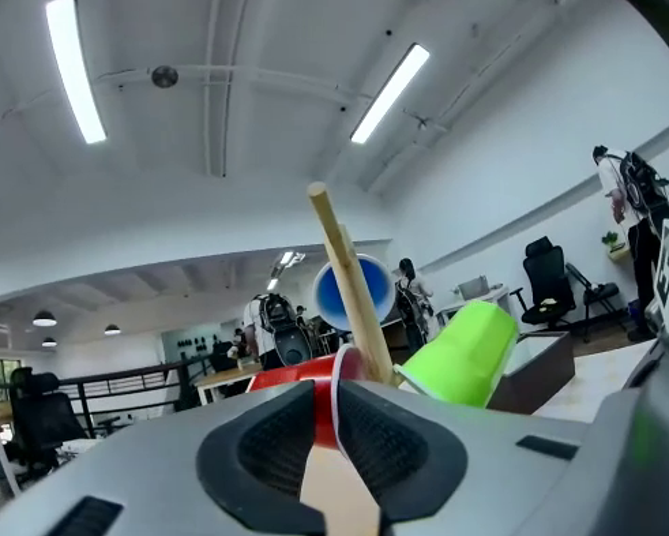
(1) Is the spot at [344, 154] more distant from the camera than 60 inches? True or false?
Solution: True.
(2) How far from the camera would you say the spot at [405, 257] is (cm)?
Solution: Roughly 425.8 centimeters.
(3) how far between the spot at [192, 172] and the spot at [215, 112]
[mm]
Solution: Roughly 1124 millimeters.
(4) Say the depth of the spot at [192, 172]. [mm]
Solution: Roughly 2763 millimeters.
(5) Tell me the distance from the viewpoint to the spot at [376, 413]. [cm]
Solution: Roughly 7.1 centimeters.
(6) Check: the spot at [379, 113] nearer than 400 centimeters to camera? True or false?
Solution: True.
